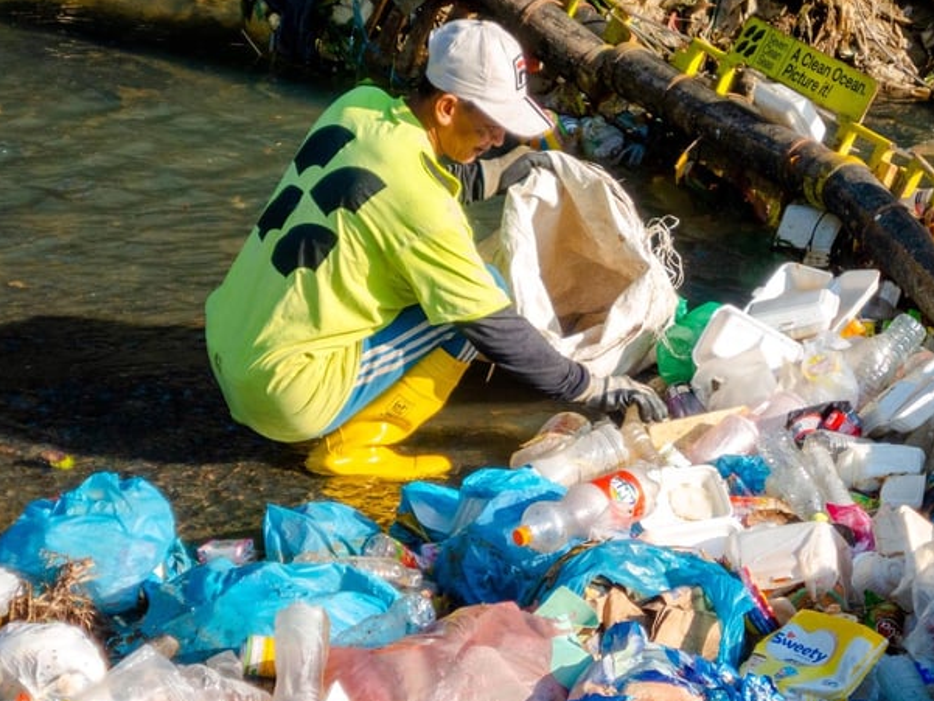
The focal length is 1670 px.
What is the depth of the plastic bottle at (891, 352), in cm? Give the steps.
Endpoints: (857, 388), (925, 327)
Real size ≈ 30.6 cm
Size in pixels = √((925 − 857)² + (388 − 327)²) = 91 px
Distance = focal length × real size ÷ size in pixels = 1670 × 30.6 ÷ 91 = 561.6 cm
